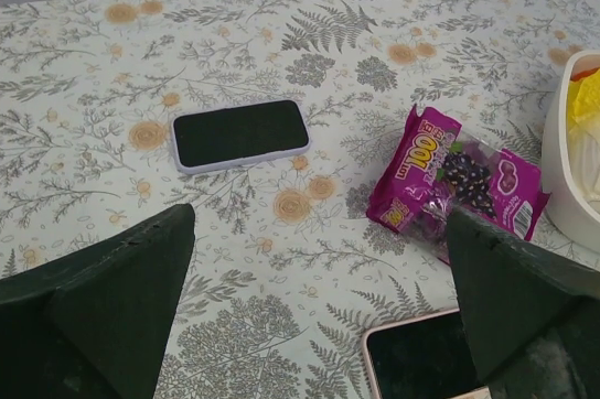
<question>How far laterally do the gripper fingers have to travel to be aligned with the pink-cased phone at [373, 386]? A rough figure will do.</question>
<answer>About 47 mm to the right.</answer>
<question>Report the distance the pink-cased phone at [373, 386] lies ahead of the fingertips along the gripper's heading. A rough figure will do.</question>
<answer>Around 10 mm forward.</answer>
